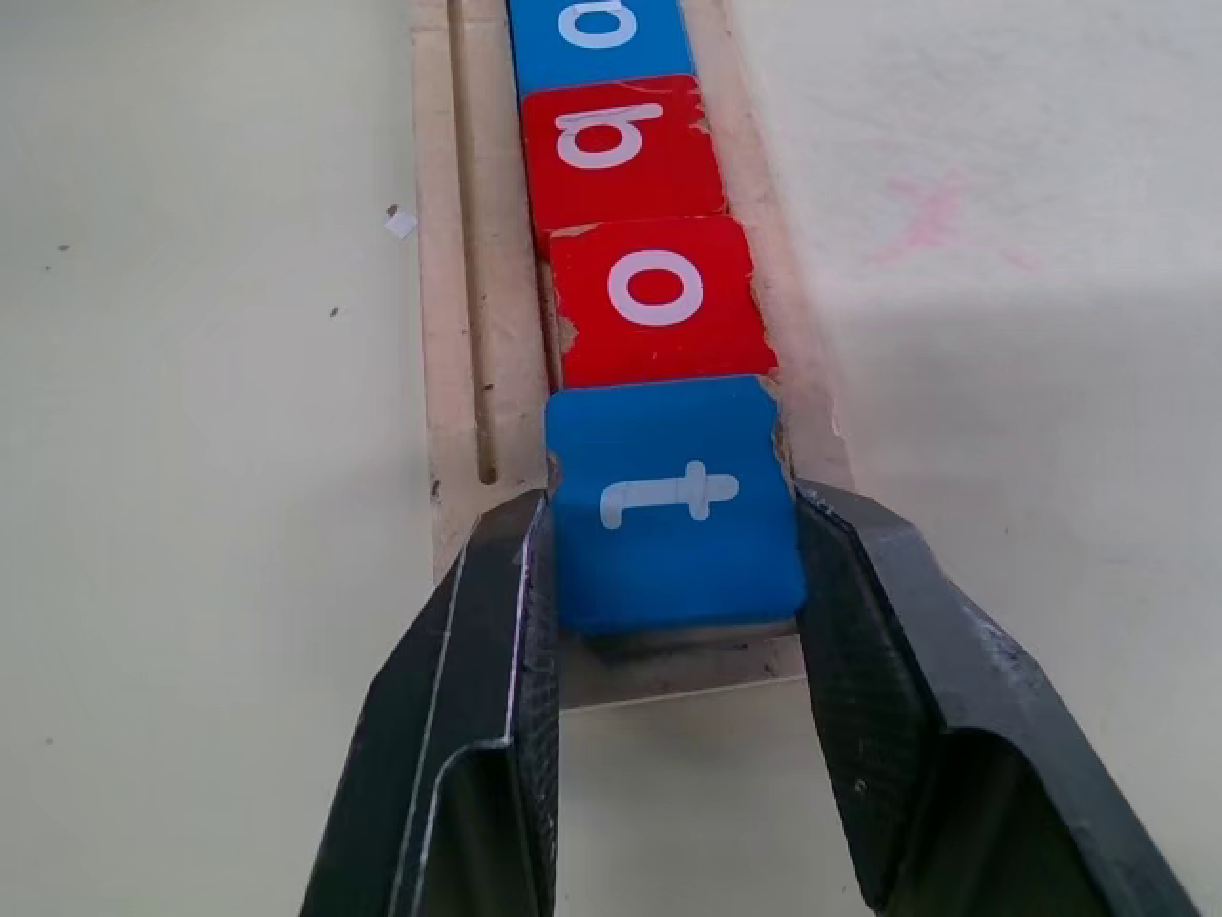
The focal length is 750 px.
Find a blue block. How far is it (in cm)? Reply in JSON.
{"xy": [690, 549], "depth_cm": 9.0}
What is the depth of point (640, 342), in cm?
10.9
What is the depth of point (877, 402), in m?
0.112
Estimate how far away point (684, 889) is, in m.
0.073
